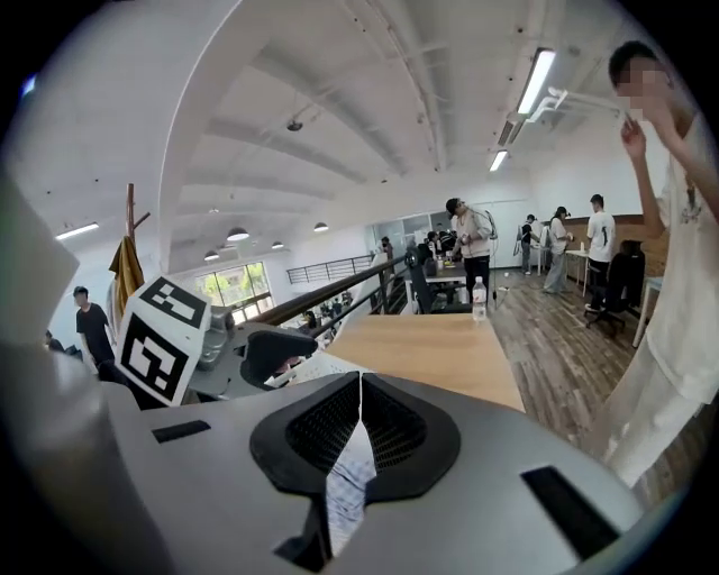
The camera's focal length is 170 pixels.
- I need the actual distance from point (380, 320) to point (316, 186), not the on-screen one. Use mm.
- Roughly 5783 mm in a straight line.
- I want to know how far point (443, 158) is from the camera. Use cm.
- Roughly 369.2 cm from the viewpoint.
